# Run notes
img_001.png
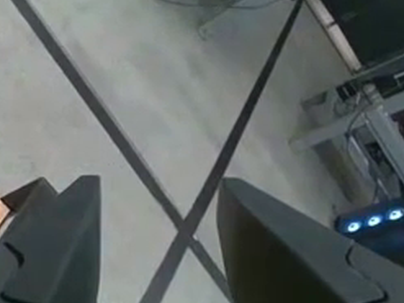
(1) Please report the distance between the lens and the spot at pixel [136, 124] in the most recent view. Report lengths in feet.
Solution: 7
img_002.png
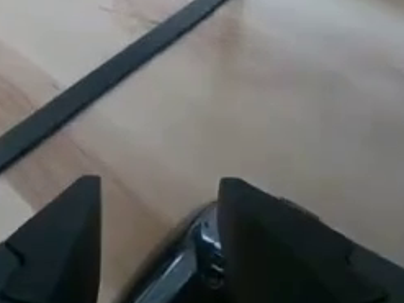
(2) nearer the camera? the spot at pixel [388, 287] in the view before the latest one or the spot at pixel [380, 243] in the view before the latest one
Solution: spot at pixel [388, 287] in the view before the latest one
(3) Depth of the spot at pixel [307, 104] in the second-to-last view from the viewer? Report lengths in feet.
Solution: 13
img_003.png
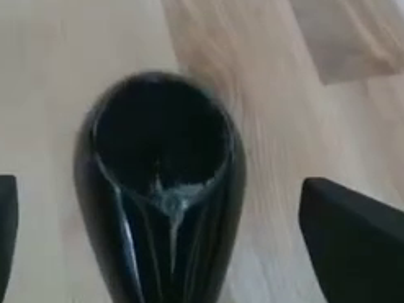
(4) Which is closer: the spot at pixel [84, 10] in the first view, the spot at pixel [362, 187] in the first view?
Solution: spot at pixel [84, 10] in the first view
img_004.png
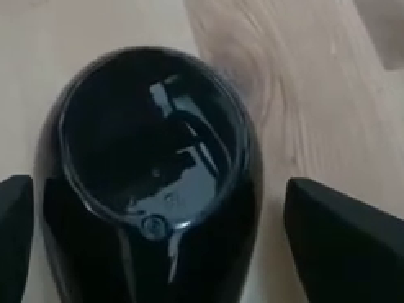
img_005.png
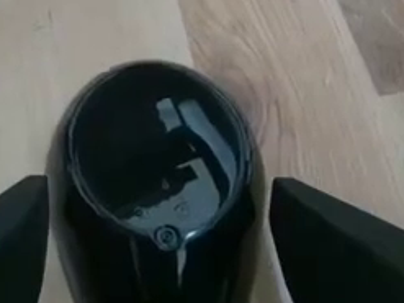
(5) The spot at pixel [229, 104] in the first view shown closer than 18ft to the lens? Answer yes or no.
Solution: Yes.
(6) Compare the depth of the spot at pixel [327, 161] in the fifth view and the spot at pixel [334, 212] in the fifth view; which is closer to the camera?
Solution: spot at pixel [334, 212] in the fifth view
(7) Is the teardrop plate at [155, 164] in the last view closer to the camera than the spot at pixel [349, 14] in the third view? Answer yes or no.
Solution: Yes.
